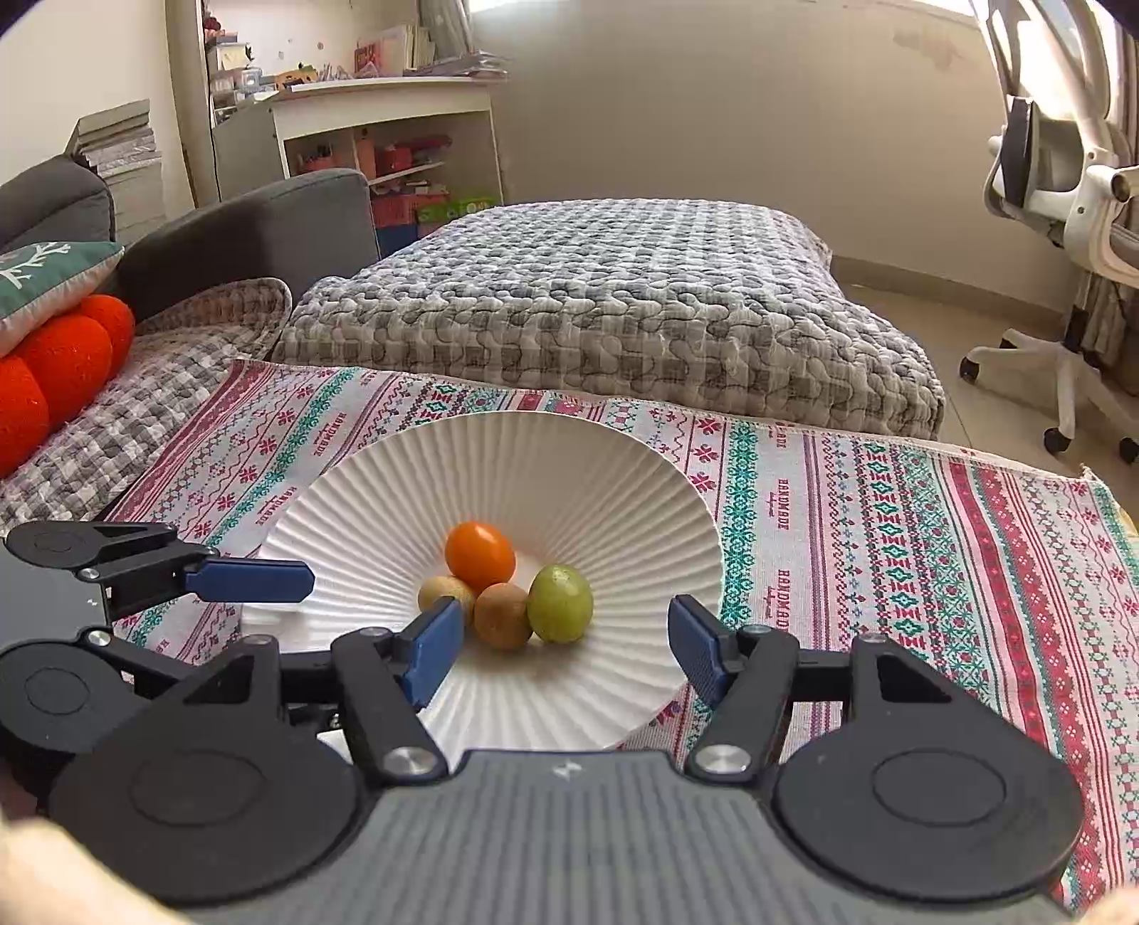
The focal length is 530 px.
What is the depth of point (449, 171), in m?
1.666
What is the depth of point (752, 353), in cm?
34.7
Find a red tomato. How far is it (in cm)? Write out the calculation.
Location: (480, 557)
Edges: (457, 578), (501, 534)
Size in pixels = √((501 − 457)² + (578 − 534)²) = 62 px
Real size ≈ 2.8 cm
Distance = focal length × real size ÷ size in pixels = 530 × 2.8 ÷ 62 = 23.9 cm
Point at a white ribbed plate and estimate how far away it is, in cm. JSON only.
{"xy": [575, 492], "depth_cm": 26.8}
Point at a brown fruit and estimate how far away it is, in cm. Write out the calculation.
Location: (500, 608)
Edges: (496, 583), (504, 650)
Size in pixels = √((504 − 496)² + (650 − 583)²) = 67 px
Real size ≈ 2.8 cm
Distance = focal length × real size ÷ size in pixels = 530 × 2.8 ÷ 67 = 22.1 cm
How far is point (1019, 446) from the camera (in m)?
0.811
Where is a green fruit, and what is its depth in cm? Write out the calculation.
Location: (559, 605)
Edges: (559, 565), (559, 642)
Size in pixels = 642 − 565 = 77 px
Real size ≈ 3.1 cm
Distance = focal length × real size ÷ size in pixels = 530 × 3.1 ÷ 77 = 21.3 cm
